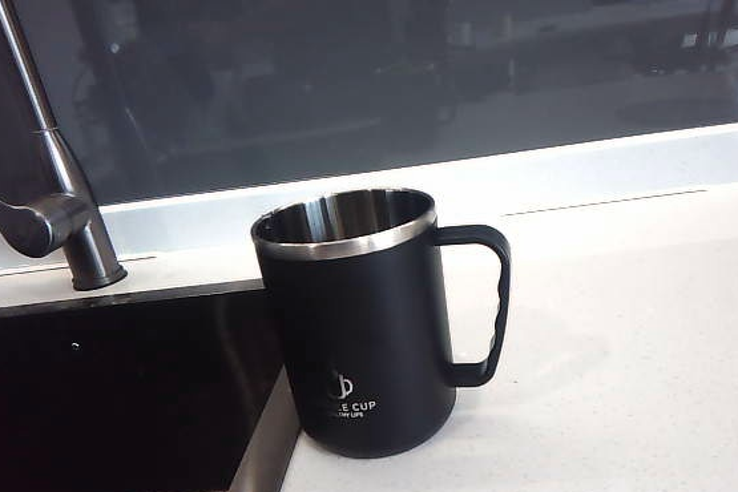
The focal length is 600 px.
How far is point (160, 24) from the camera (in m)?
0.550
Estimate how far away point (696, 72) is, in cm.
55.9
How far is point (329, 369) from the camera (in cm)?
26.2
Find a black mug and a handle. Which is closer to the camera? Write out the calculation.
Black mug: at (351, 259), depth ≈ 23.8 cm
Handle: at (466, 375), depth ≈ 29.4 cm
Depths: 23.8 < 29.4
Answer: black mug
